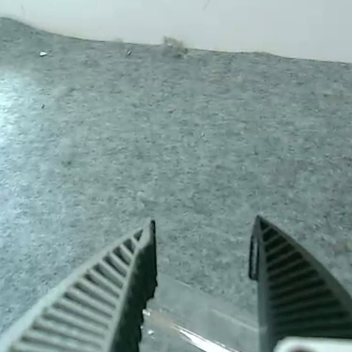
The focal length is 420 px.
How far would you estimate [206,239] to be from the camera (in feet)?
1.12

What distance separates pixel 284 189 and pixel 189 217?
0.09 m

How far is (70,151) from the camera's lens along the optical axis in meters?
0.42

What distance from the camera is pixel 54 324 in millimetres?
91

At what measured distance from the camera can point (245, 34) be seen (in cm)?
57.4

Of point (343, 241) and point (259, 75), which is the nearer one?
point (343, 241)

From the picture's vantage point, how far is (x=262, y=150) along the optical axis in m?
0.40

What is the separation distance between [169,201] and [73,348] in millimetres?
285

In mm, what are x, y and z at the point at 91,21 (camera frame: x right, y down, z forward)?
(-129, -238, 651)

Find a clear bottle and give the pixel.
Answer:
[192, 338]

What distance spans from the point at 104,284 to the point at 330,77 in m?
0.47

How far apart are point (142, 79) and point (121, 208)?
204 millimetres

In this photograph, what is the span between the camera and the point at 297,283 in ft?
0.30

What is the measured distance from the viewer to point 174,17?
59.7 centimetres

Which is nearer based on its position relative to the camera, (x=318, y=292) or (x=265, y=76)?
(x=318, y=292)

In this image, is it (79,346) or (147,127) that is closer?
(79,346)

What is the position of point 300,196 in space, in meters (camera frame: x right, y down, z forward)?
(0.107, 0.018, 0.358)

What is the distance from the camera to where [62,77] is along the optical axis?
1.726 ft
